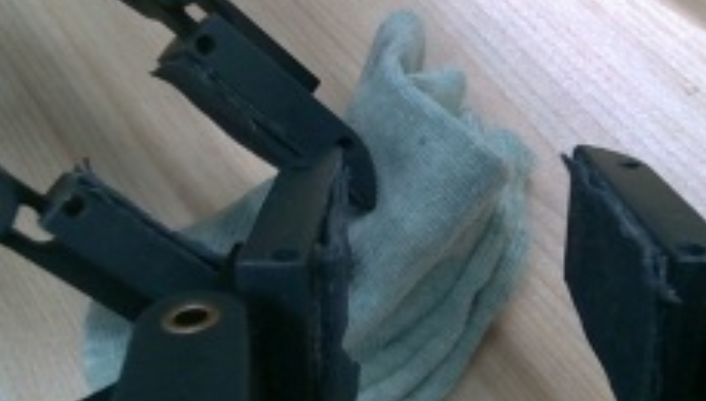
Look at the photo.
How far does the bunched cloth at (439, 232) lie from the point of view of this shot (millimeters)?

94 mm

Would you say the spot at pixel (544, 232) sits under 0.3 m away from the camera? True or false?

True

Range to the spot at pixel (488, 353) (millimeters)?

135 mm

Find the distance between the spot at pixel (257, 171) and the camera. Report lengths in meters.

0.163 m

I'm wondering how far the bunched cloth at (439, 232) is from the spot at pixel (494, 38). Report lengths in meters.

0.083 m

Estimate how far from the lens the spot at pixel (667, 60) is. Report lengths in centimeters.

14.7 cm

